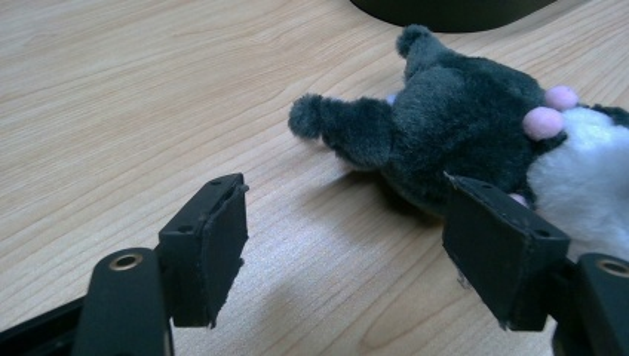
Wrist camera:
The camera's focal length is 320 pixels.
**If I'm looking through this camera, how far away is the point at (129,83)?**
The camera is 19.7 centimetres from the point at (129,83).

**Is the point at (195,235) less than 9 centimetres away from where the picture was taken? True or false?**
true

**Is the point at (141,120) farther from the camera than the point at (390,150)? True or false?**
true

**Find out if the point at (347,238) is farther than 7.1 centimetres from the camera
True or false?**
true

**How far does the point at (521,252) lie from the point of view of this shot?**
Depth: 6.6 centimetres.

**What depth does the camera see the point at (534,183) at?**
The camera is 10.1 centimetres from the point at (534,183).

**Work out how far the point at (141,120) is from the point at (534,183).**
The distance is about 18.6 centimetres.

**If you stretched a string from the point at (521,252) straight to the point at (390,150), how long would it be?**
Around 5.8 centimetres, point to point.

